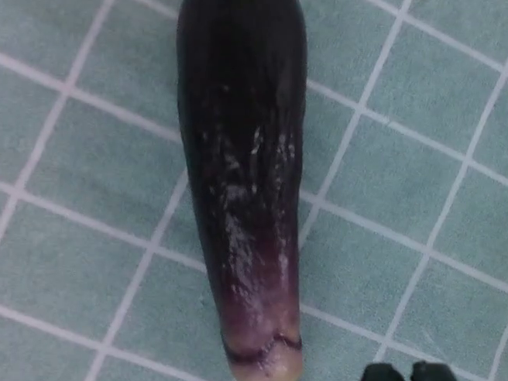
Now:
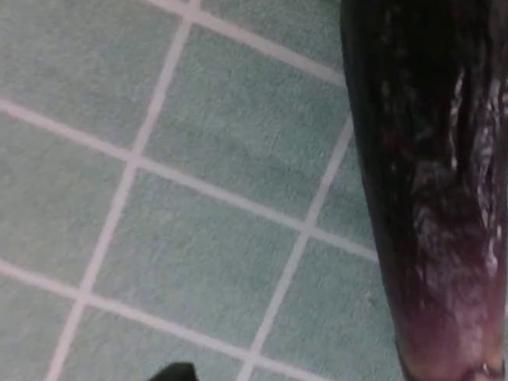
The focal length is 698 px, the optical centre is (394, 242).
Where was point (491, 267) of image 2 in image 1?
[283, 262]
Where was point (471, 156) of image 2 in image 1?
[267, 183]
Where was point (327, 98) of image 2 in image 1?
[169, 152]
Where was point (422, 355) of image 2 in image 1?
[235, 331]
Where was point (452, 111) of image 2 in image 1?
[252, 152]
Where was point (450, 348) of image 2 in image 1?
[255, 322]
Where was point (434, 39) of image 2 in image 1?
[237, 105]
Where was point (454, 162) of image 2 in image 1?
[254, 187]
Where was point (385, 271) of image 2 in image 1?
[210, 272]
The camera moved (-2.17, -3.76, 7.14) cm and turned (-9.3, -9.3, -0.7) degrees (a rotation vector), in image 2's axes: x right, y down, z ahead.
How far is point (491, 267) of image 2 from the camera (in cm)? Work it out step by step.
Same point in image 1: (283, 262)
Lens distortion: small
Without the rotation = (283, 262) rotated by (9.3, 9.3, 0.7) degrees = (397, 148)
Parallax in y = 148 - 267 = -119 px
Pixels from centre = 148 - 242 = -94 px
Depth = (focal length × move down - pixels from centre × move ahead) / parallax = (698 × (-3.76) - (-94) × 7.14) / (-119) = (-2624.48 - (-671.16)) / (-119) = -1953.32 / (-119) = 16.4 cm
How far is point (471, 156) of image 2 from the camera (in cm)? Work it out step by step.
Same point in image 1: (267, 183)
Lens distortion: small
Without the rotation = (267, 183) rotated by (9.3, 9.3, 0.7) degrees = (381, 67)
Parallax in x = 381 - 471 = -90 px
Pixels from centre = 381 - 394 = -13 px
Depth = (focal length × move right - pixels from centre × move ahead) / parallax = (698 × (-2.17) - (-13) × 7.14) / (-90) = (-1514.66 - (-92.82)) / (-90) = -1421.84 / (-90) = 15.8 cm
